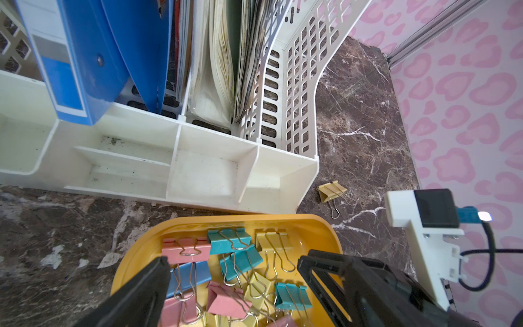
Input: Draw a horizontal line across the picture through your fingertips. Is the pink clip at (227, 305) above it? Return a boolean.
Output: False
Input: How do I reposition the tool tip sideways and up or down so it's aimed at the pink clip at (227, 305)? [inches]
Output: Left: 1.1 inches, then down: 4.9 inches
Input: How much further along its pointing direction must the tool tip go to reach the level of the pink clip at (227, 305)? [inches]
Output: Approximately 1.8 inches
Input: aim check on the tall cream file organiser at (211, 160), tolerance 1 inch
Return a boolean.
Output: False
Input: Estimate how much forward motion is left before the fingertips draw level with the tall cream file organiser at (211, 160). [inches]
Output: Approximately 5.8 inches
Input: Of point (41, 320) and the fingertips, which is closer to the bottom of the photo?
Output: Point (41, 320)
